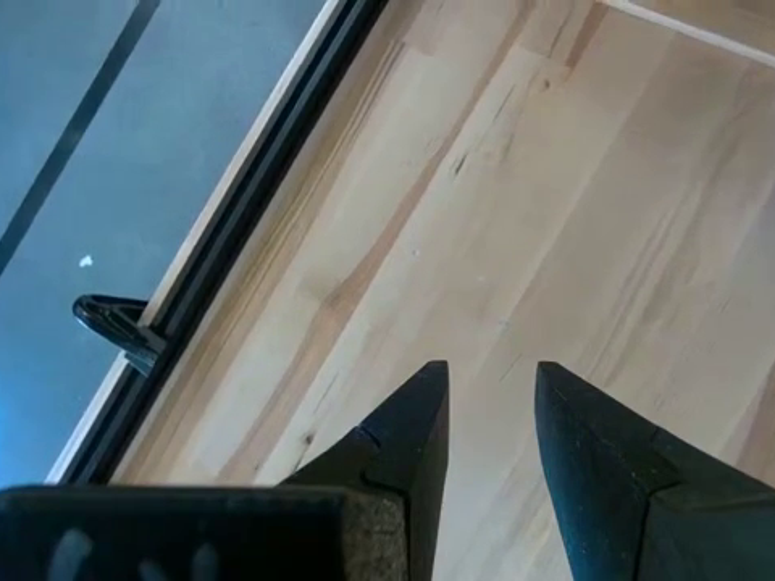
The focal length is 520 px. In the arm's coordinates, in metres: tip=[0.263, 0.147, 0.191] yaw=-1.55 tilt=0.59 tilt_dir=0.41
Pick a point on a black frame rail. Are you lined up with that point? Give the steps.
Black frame rail: at (112, 433)
Going straight down, the gripper lands at: (557, 391)
Offset right in the picture ≈ -0.297 m
Offset up in the picture ≈ -0.026 m
Picture right, in the arm's axes = (cos(yaw), sin(yaw)) = (cos(-1.55), sin(-1.55)) = (0.021, -1.000)
Picture up, in the arm's axes = (-sin(yaw), cos(yaw)) = (1.000, 0.021)
Move = offset right · picture right + offset up · picture up = -0.297 · (0.021, -1.000) + (-0.026) · (1.000, 0.021) = (-0.032, 0.296) m
Goal = tip + move = (0.263, 0.147) + (-0.032, 0.296) = (0.231, 0.443) m
Distance to move = √((-0.032)² + 0.296²) = 0.298 m
Lined up (within 0.02 m)? 0.298 ≥ 0.02, so no
